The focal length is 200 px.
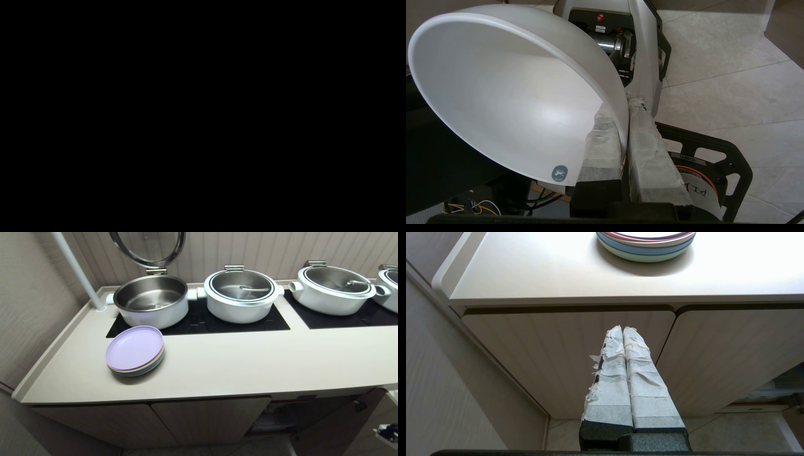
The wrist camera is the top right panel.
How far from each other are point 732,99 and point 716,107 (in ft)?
0.288

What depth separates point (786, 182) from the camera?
1241 millimetres

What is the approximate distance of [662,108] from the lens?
123.2 cm

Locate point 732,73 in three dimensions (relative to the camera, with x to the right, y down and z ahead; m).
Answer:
(0.627, -0.195, 0.984)

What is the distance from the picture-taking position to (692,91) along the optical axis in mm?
1102

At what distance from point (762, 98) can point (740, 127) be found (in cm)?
20.1

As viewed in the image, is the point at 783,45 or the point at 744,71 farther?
the point at 744,71

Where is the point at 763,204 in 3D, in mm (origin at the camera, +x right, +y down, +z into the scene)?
(1102, 650, 1392)

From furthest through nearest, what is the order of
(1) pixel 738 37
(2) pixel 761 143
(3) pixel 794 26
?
(2) pixel 761 143 > (1) pixel 738 37 > (3) pixel 794 26

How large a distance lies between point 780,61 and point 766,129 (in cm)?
38.9

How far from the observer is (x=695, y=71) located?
40.94 inches

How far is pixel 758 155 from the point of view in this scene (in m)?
1.187

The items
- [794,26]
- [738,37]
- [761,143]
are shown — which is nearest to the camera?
[794,26]

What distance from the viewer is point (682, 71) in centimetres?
106.5

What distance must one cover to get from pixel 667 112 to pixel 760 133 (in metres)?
0.510

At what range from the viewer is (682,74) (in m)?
1.072

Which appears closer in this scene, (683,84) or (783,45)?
(783,45)

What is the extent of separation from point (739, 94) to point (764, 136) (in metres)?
0.310

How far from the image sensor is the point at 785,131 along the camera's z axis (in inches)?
41.72

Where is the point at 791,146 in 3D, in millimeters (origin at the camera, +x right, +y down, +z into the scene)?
(1026, 187, 1097)

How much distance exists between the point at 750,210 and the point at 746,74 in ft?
3.607

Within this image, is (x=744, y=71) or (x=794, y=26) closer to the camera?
(x=794, y=26)

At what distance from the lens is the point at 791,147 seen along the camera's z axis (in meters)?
1.099
